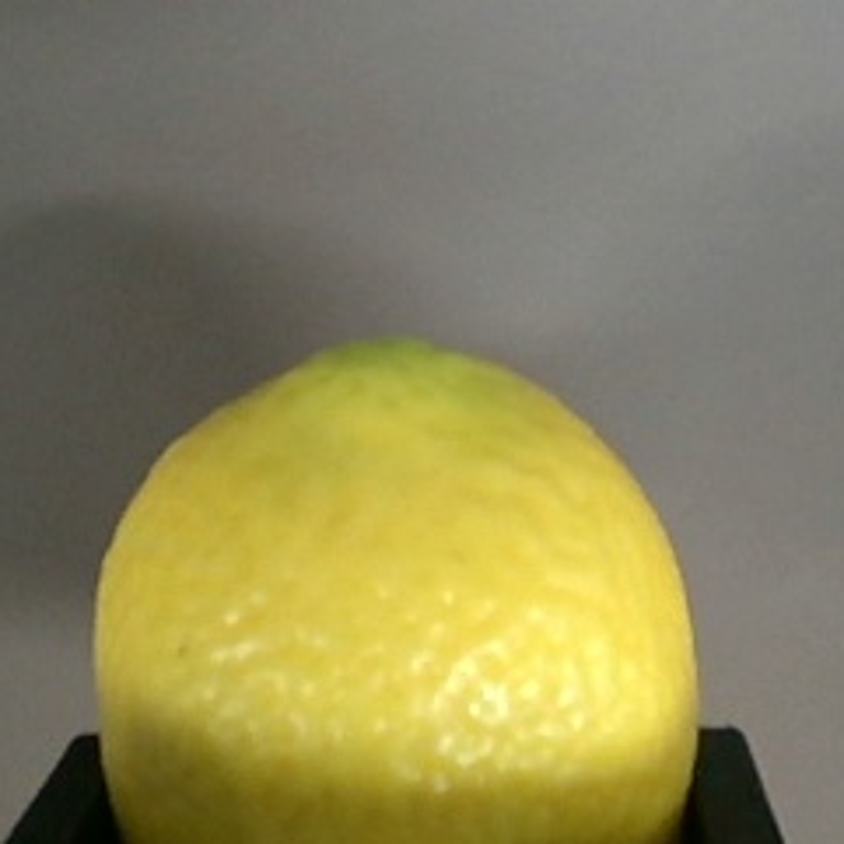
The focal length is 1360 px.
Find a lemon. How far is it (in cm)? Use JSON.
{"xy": [393, 632], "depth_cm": 12.1}
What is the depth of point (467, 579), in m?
0.124
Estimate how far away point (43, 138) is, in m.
0.229
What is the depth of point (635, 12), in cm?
23.3
